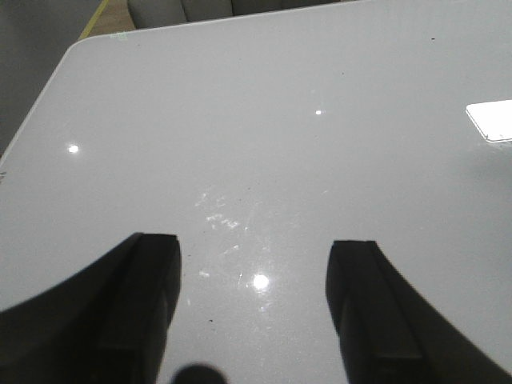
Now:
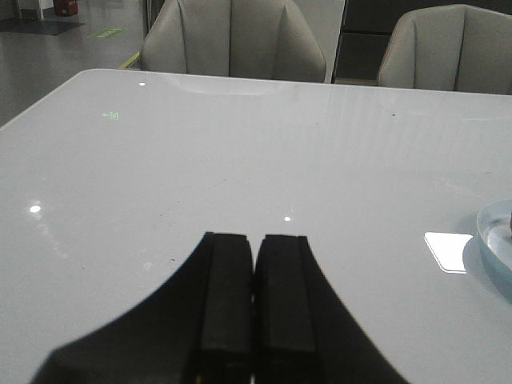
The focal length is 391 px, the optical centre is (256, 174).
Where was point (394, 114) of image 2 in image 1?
[435, 38]
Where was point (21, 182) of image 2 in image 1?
[41, 226]
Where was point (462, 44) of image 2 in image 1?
out of view
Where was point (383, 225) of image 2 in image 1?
[438, 224]
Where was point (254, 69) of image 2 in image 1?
out of view
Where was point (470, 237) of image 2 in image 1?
out of view
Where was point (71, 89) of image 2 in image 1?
[67, 73]
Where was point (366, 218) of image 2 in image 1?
[416, 216]
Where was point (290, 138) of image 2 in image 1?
[316, 103]
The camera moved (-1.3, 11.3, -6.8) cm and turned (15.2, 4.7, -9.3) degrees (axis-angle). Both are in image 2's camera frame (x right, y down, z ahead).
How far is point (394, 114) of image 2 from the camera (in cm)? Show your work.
In image 1: (435, 38)
Lens distortion: small
Without the rotation = (435, 38) rotated by (-15.2, -4.7, 9.3) degrees = (401, 174)
Parallax in y = 174 − 114 = 60 px
Pixels from centre = 174 − 174 = 0 px
Depth = (focal length × move down − pixels from centre × move ahead) ÷ parallax = (391 × 11.3 − 0 × (-6.8)) ÷ 60 = (4418.3 − 0) ÷ 60 = 4418.3 ÷ 60 = 73.6 cm
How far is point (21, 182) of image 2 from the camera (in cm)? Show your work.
In image 1: (41, 226)
Lens distortion: small
Without the rotation = (41, 226) rotated by (-15.2, -4.7, 9.3) degrees = (-34, 300)
Parallax in y = 300 − 182 = 118 px
Pixels from centre = 300 − 174 = 126 px
Depth = (focal length × move down − pixels from centre × move ahead) ÷ parallax = (391 × 11.3 − 126 × (-6.8)) ÷ 118 = (4418.3 − (-856.8)) ÷ 118 = 5275.1 ÷ 118 = 44.7 cm
